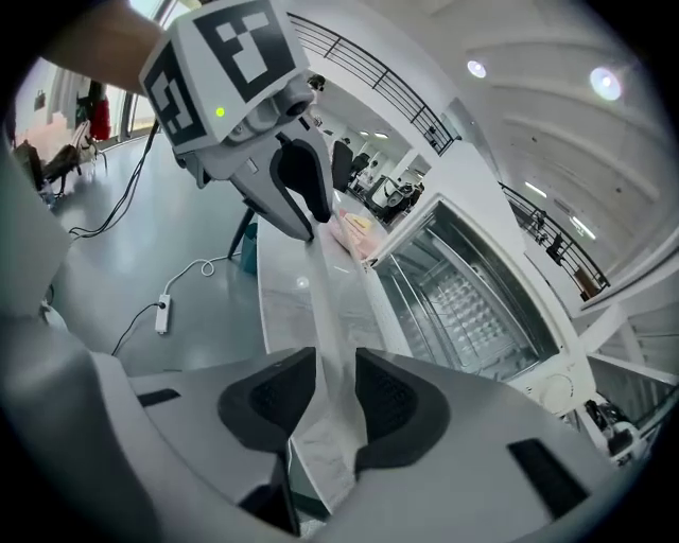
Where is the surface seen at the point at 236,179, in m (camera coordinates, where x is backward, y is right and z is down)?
(-0.091, -0.070, -0.061)

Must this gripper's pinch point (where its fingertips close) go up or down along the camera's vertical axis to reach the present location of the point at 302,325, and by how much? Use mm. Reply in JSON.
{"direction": "down", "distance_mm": 30}

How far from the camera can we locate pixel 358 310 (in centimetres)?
31.1

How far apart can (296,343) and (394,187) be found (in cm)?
467.3

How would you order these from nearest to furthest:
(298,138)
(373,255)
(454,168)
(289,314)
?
(298,138) < (289,314) < (373,255) < (454,168)

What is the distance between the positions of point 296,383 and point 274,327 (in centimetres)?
13.5

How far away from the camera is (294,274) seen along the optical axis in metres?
0.28

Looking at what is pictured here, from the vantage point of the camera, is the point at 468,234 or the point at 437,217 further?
the point at 437,217

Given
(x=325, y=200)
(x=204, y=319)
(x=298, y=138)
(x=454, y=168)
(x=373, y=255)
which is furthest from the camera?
(x=454, y=168)

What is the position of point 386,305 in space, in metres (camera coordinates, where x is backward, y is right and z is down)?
(-0.331, 0.104, 0.081)

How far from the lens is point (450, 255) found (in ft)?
0.88

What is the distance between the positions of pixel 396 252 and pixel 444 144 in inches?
250.02

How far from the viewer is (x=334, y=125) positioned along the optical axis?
14.217 feet

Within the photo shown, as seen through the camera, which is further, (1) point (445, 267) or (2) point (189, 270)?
(2) point (189, 270)

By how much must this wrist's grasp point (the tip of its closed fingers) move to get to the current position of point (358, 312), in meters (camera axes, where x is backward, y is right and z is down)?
(-0.201, 0.046, 0.034)

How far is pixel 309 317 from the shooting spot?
23.9 centimetres

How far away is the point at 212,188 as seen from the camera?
1.37 meters

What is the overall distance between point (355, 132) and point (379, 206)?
9.636 ft

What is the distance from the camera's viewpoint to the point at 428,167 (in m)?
4.42

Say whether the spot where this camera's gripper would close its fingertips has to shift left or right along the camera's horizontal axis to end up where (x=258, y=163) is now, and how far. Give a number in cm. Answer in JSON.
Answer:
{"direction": "left", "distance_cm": 5.1}

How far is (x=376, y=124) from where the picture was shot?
3839 millimetres

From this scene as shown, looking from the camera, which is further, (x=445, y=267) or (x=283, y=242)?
(x=445, y=267)

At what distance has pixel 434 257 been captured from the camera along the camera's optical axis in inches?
16.23

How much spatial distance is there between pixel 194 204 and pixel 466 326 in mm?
1954

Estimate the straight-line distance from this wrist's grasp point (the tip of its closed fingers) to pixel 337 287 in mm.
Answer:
219

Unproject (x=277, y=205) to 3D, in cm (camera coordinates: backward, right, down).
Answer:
(-12.1, -4.9, -5.1)

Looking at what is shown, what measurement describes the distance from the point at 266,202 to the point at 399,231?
0.29 metres
